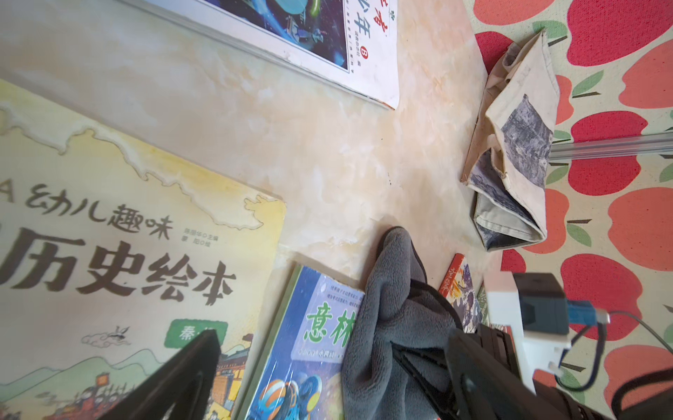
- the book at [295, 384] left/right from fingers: 2.9 centimetres left
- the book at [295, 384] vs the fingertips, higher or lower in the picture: lower
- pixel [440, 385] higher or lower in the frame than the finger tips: lower
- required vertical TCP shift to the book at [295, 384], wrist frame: 10.9 centimetres down
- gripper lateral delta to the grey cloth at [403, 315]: 6.5 centimetres right
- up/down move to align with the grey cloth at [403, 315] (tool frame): 9.4 centimetres down
